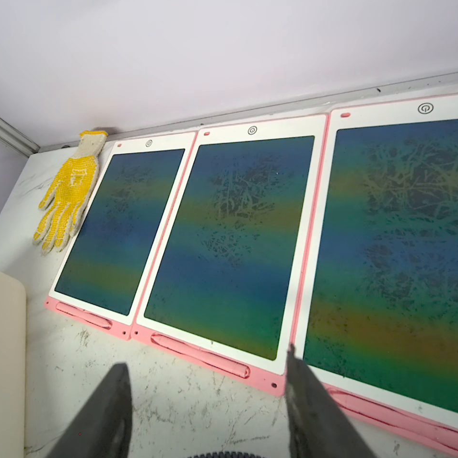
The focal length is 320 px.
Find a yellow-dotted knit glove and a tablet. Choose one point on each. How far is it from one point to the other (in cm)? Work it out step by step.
Yellow-dotted knit glove: at (73, 182), depth ≈ 60.6 cm
Tablet: at (99, 280), depth ≈ 45.8 cm
Difference in the image plane ≈ 16.6 cm
Depth difference = 60.6 - 45.8 = 14.8 cm
Straight-line distance = √(difference in the image plane² + depth difference²) = √(16.6² + 14.8²) = 22.2 cm
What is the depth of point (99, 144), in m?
0.619
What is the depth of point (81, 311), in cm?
44.8
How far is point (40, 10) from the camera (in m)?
0.446
